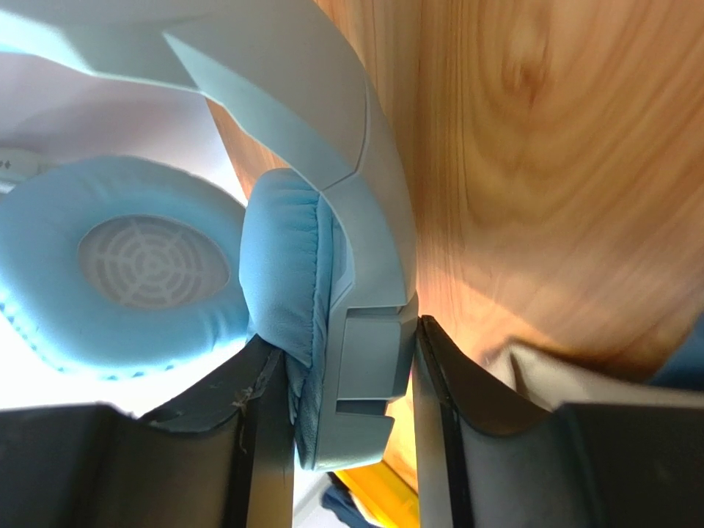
How far off is the spot at pixel 232,447 from whoever took this picture (centimeters)? Answer: ~6.4 centimetres
Measure the straight-line distance from the spot at pixel 6,25 to the spot at pixel 547,189. [centimeters] Answer: ~9.7 centimetres
Checking: how far is the spot at pixel 635,172 from my camera right now (centimeters)? Answer: ~8.4 centimetres
I'd like the distance from the camera to the spot at pixel 471,72. [centimeters] Answer: ~9.6 centimetres
Calculate the distance from the spot at pixel 635,172 to the spot at pixel 232,447. [centimeters] Answer: ~8.1 centimetres
